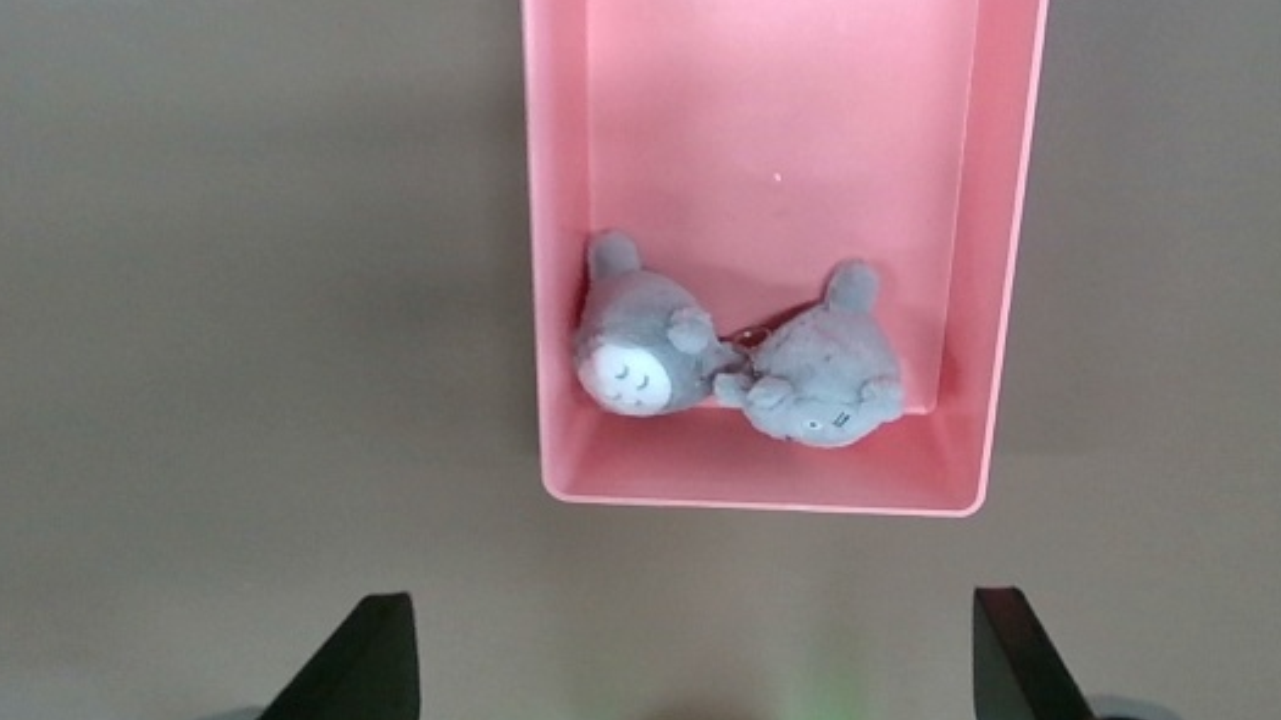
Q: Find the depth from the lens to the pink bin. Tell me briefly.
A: Somewhere near 53.8 centimetres.
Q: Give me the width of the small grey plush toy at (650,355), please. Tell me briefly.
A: I'd say 7.8 centimetres.
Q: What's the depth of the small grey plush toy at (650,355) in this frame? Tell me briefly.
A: Depth: 51.5 centimetres.
